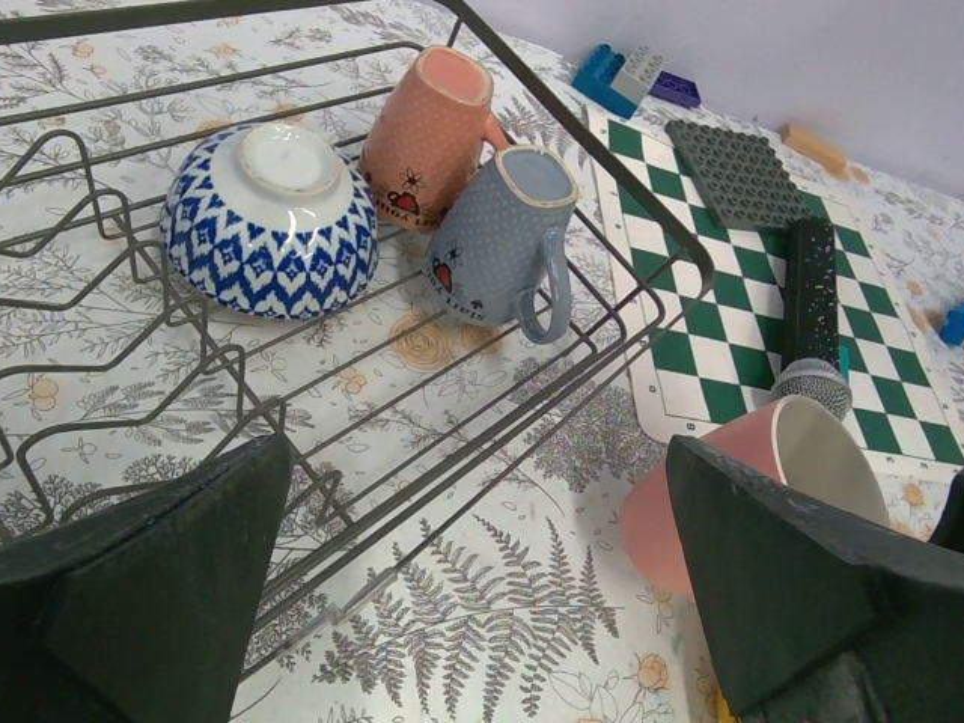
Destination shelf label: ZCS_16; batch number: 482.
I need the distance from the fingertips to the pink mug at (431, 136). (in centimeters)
approximately 24.6 cm
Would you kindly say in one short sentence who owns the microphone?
I'm sorry, but I can't tell from the photo who owns the microphone.
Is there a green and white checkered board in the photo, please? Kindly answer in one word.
Yes
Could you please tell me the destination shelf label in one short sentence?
The destination shelf label is ZCS_16.
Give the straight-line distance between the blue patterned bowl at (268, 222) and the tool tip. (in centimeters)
approximately 20.6 cm
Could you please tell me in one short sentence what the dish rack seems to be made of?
The dish rack seems to be made of metal wire.
